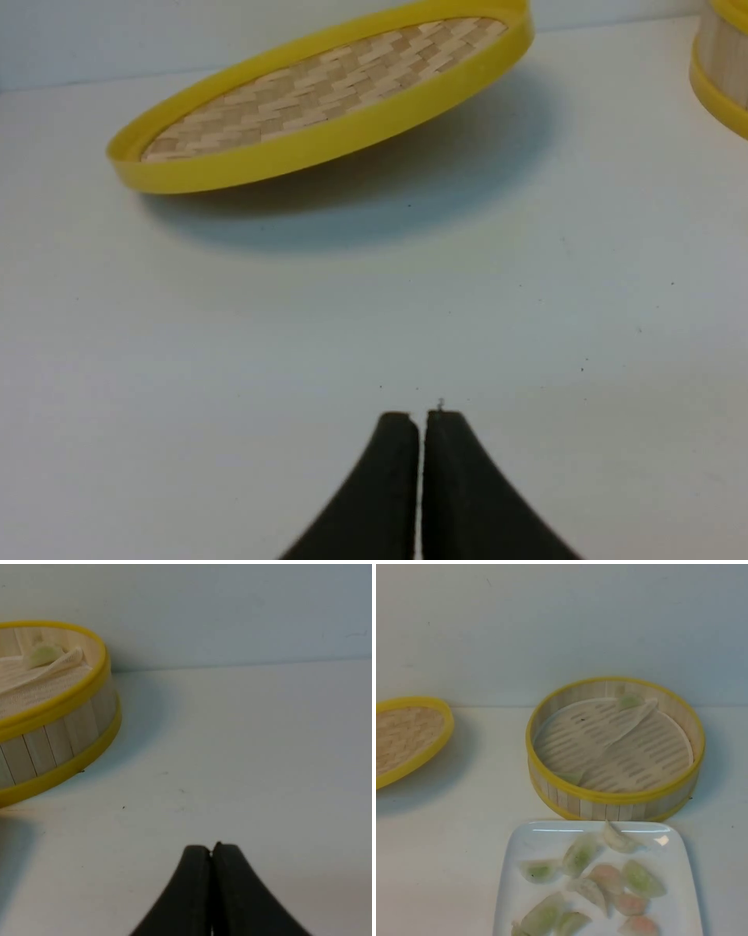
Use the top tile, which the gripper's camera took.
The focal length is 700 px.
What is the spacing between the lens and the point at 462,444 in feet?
0.330

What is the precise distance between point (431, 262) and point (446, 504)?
272mm

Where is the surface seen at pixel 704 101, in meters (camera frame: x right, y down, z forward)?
(0.209, -0.113, 0.441)

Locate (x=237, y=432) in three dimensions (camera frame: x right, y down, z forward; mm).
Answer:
(-55, 62, 286)

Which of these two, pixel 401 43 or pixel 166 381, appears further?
pixel 401 43

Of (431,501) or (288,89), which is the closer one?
(431,501)

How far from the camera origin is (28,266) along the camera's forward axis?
1.278 ft

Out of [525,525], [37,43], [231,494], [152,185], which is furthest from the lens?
[37,43]

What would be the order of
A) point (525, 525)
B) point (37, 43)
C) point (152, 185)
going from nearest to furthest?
point (525, 525) < point (152, 185) < point (37, 43)

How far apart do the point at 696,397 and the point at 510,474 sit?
0.273 ft

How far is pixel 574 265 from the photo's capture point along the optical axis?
13.44 inches

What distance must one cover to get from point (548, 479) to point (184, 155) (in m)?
0.274

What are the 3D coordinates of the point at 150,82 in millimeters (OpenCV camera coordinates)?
(-173, -153, 560)

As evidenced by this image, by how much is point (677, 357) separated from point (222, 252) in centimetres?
23.1

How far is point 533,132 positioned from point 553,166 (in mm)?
44

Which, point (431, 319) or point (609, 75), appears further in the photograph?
point (609, 75)

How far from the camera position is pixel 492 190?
1.308 ft

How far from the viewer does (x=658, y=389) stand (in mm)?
277

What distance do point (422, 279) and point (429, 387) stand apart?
70 millimetres

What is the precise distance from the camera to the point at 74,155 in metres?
0.482

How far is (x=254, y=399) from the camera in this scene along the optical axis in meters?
0.298

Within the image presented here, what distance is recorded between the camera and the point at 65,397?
312 mm

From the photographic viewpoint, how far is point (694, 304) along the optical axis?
1.018 feet
